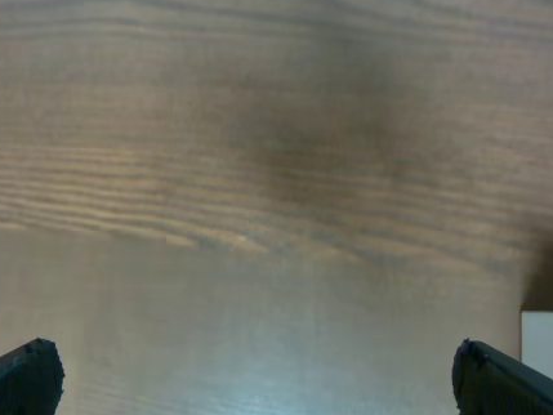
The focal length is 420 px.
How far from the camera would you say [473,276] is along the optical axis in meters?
0.32

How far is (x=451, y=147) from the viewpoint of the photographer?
34.3cm

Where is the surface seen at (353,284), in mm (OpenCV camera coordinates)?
(59, 59, 325)

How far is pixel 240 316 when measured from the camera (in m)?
0.33

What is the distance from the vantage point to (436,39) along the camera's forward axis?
0.37 meters

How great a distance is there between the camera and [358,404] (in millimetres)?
306

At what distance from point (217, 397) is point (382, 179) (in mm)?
213

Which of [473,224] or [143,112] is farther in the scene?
[143,112]

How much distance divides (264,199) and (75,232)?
16.7cm

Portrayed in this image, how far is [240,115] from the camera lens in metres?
0.36

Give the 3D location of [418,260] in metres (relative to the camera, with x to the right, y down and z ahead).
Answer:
(0.108, 0.041, 0.325)

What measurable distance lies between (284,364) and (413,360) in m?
0.10

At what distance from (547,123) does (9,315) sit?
0.47 meters

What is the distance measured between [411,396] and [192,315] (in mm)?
174

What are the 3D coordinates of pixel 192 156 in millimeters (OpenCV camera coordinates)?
(-73, -44, 360)

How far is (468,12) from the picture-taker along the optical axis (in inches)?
14.51

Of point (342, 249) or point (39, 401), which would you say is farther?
point (342, 249)

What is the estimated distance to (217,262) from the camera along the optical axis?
33.7 cm

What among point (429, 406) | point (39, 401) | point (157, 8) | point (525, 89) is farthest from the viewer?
point (157, 8)

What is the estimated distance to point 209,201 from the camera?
0.35 meters

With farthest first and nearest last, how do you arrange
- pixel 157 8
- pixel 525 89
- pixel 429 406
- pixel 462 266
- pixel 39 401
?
pixel 157 8
pixel 525 89
pixel 462 266
pixel 429 406
pixel 39 401

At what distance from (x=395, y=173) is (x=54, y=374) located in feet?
0.97

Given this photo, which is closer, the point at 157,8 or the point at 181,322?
the point at 181,322
